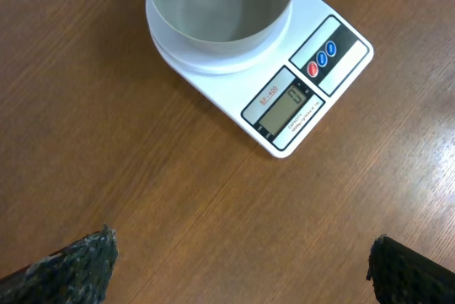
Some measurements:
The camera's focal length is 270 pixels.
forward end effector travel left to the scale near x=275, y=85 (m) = 0.202
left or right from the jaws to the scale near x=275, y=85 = right
